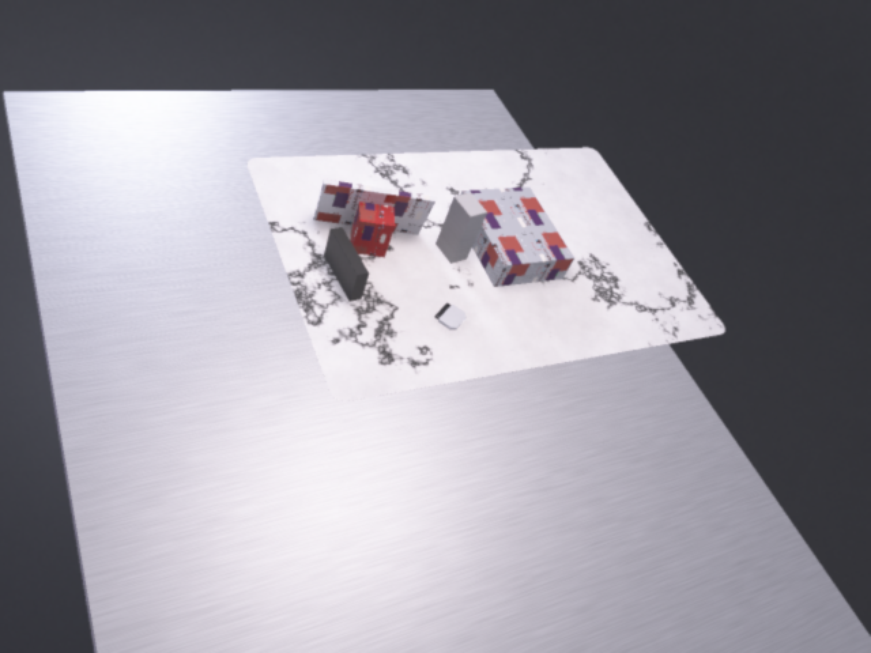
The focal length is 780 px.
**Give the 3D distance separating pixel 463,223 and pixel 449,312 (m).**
0.122 m.

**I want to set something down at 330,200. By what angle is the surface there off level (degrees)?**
75 degrees.

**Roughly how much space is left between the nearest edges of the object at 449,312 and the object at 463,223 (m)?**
0.078 m.

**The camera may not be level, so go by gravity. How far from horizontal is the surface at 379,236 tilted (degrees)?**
90 degrees.

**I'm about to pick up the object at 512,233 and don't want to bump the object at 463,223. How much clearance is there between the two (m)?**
0.018 m.

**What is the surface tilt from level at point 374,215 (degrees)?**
1 degree.

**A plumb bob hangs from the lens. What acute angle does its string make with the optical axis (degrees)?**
43 degrees.

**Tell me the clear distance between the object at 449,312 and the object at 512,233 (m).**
0.076 m.

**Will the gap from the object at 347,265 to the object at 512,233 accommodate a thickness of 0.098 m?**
Yes.

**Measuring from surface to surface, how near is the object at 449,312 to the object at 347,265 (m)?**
0.097 m.

